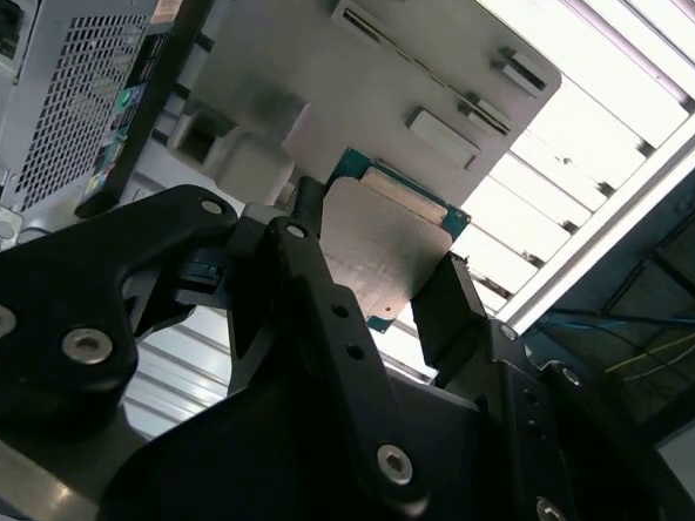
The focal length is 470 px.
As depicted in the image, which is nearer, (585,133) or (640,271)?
(585,133)

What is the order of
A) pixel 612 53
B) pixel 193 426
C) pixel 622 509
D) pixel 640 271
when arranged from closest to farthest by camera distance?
pixel 193 426 < pixel 622 509 < pixel 612 53 < pixel 640 271

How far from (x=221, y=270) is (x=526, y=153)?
314mm

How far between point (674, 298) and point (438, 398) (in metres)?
1.562

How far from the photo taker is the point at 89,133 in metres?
0.273

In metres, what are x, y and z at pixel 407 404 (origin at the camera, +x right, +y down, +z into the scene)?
(0.011, 0.026, 0.083)

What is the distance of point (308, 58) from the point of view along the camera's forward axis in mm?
319

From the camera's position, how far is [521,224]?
1.259ft

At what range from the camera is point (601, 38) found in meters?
0.317

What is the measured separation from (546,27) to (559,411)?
299 mm

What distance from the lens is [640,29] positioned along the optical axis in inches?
12.37

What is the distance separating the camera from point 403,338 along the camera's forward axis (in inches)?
17.35

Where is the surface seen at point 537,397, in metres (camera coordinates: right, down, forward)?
(0.038, 0.028, 0.093)

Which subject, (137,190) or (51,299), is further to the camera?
(137,190)

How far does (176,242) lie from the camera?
0.090m

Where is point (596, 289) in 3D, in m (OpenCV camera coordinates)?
(0.718, 0.083, 1.329)

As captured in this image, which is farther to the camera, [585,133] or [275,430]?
[585,133]

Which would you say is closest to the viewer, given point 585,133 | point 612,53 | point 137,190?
point 612,53

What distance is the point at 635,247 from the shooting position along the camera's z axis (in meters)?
1.267

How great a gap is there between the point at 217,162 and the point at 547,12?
24.6cm

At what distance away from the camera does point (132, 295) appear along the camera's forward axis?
0.273 ft

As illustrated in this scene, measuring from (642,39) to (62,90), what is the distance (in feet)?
1.180

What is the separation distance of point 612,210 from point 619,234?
23mm
